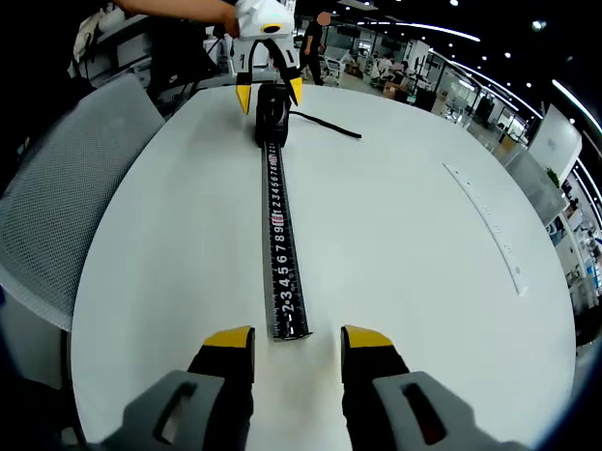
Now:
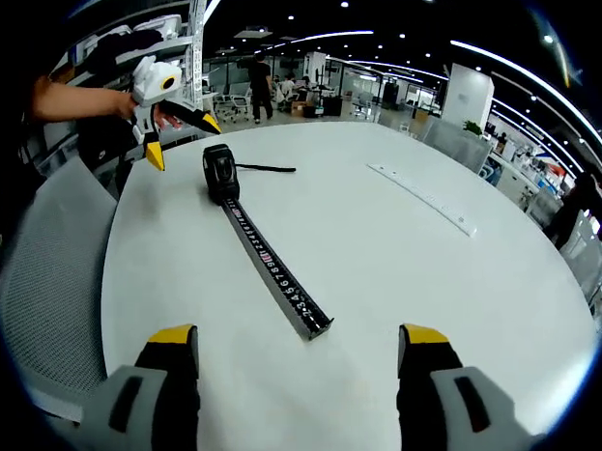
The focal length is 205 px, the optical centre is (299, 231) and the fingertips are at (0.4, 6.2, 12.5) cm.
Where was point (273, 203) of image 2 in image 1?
[320, 161]
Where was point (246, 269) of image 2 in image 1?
[251, 226]
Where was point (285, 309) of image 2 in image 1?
[267, 292]
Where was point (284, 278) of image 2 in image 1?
[285, 253]
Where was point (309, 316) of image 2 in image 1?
[287, 313]
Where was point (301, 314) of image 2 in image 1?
[279, 306]
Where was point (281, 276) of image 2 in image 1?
[282, 249]
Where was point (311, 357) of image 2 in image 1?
[273, 359]
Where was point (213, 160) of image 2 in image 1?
[266, 98]
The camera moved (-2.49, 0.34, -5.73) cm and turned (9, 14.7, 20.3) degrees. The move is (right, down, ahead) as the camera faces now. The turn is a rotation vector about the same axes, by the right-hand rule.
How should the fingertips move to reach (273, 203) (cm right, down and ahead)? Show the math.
In image 1: (320, 161)
Lens distortion: small
Without the rotation = (320, 161) rotated by (-9, -14.7, -20.3) degrees = (249, 200)
Shift in x = 249 - 273 = -24 px
Pixels from centre = 249 - 299 = -50 px
Depth = (focal length · move right - pixels from centre · move ahead) / shift = (205 · (-2.49) - (-50) · (-5.73)) / (-24) = (-510.45 - 286.5) / (-24) = -796.95 / (-24) = 33.2 cm
Right of the camera ≈ -4.2 cm
Down from the camera ≈ -4.7 cm
Offset = (right, down, depth) - fingertips = (-4.2, -4.7, 33.2) - (0.4, 6.2, 12.5) = (-4.6, -10.9, 20.7) cm
If I closed now, would that point be between the fingertips? no
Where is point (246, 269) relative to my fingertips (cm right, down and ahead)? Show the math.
In image 1: (251, 226)
Lens distortion: small
Without the rotation = (251, 226) rotated by (-9, -14.7, -20.3) degrees = (198, 288)
Shift in x = 198 - 246 = -48 px
Pixels from centre = 198 - 299 = -101 px
Depth = (focal length · move right - pixels from centre · move ahead) / shift = (205 · (-2.49) - (-101) · (-5.73)) / (-48) = (-510.45 - 578.73) / (-48) = -1089.18 / (-48) = 22.7 cm
Right of the camera ≈ -6.1 cm
Down from the camera ≈ 4.4 cm
Offset = (right, down, depth) - fingertips = (-6.1, 4.4, 22.7) - (0.4, 6.2, 12.5) = (-6.5, -1.8, 10.2) cm
If I closed now, would that point be between the fingertips? no
